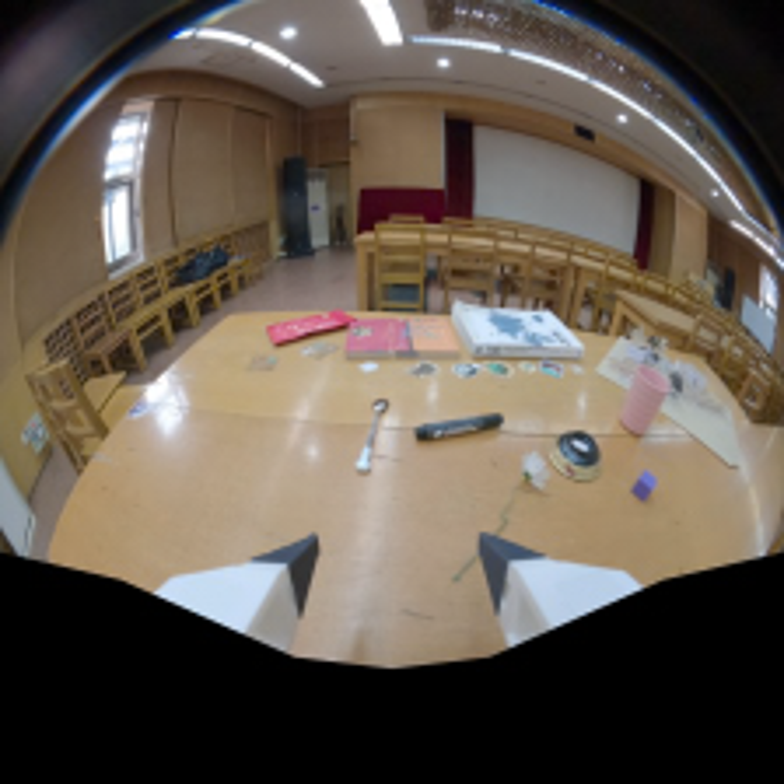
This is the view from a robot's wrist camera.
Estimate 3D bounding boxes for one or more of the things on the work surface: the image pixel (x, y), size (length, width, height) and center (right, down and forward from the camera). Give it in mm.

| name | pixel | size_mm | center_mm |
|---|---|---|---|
| white artificial flower | [533, 470] | [40, 23, 33] | [179, 105, 348] |
| black marker | [428, 432] | [131, 18, 20] | [100, 53, 430] |

